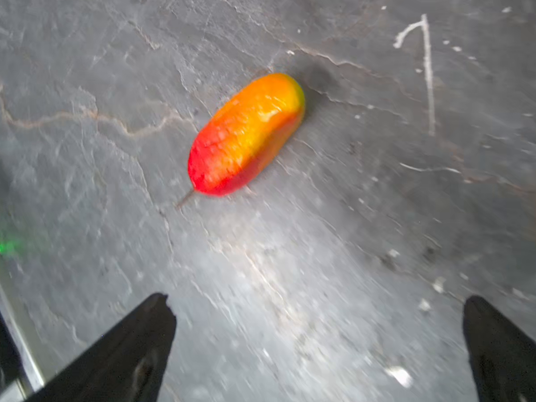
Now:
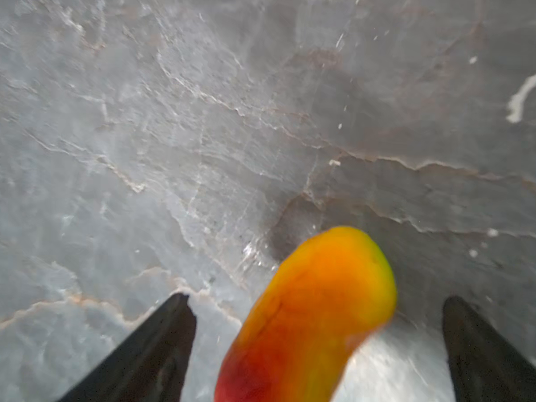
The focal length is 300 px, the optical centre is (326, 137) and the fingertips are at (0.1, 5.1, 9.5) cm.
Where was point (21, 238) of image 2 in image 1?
[56, 67]
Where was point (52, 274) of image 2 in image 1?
[77, 95]
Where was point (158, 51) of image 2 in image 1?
out of view
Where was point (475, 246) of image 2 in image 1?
[359, 113]
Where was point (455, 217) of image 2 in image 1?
[352, 95]
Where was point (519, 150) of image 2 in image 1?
[395, 64]
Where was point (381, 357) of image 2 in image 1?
[291, 169]
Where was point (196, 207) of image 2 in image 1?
[194, 65]
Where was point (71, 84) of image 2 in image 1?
out of view
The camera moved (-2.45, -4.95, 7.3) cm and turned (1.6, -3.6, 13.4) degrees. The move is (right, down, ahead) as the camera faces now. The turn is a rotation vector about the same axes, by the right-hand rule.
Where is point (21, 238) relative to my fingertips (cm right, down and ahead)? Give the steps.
Match in image 1: (56, 67)
Lens distortion: small, but non-square pixels can throw off triangulation
Depth by eye ≈ 17.0 cm
Right of the camera ≈ -17.4 cm
Down from the camera ≈ 5.4 cm
Offset = (right, down, depth) - fingertips = (-17.4, 5.4, 17.0) - (0.1, 5.1, 9.5) = (-17.5, 0.3, 7.5) cm
Would closing now pinch that exact spot? no
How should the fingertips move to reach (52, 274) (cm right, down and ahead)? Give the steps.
Match in image 1: (77, 95)
Lens distortion: small, but non-square pixels can throw off triangulation
Depth by eye ≈ 16.2 cm
Right of the camera ≈ -14.8 cm
Down from the camera ≈ 6.9 cm
Offset = (right, down, depth) - fingertips = (-14.8, 6.9, 16.2) - (0.1, 5.1, 9.5) = (-14.9, 1.8, 6.7) cm
Would closing now pinch that exact spot? no
